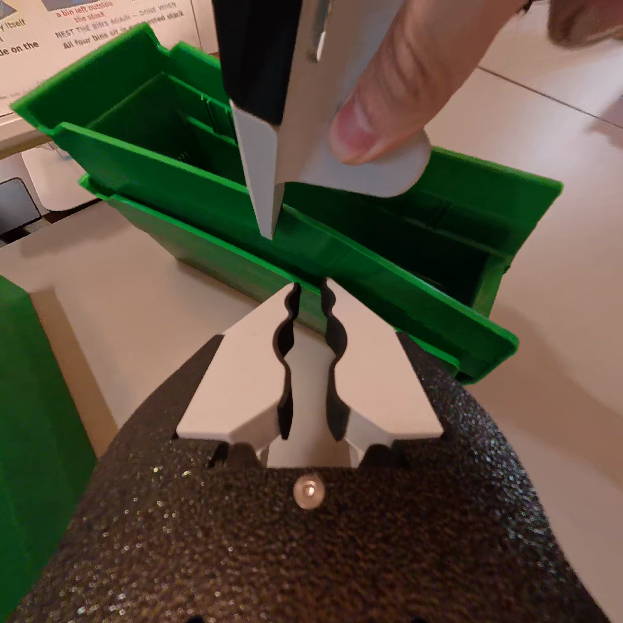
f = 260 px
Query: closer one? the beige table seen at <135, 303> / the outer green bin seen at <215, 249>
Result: the outer green bin
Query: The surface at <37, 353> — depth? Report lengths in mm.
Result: 216 mm
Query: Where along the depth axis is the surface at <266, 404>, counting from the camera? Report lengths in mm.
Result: 70 mm
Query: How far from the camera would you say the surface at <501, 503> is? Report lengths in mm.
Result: 52 mm
